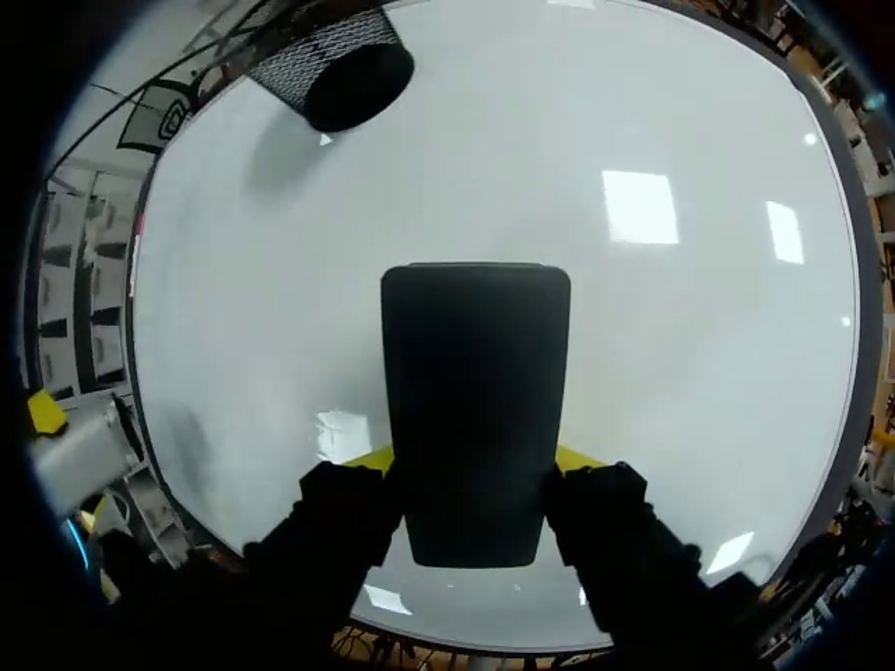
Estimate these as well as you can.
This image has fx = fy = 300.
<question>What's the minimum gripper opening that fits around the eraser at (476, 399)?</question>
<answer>It's about 4.9 centimetres across.</answer>
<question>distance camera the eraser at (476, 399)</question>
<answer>I'd estimate 7.9 centimetres.</answer>
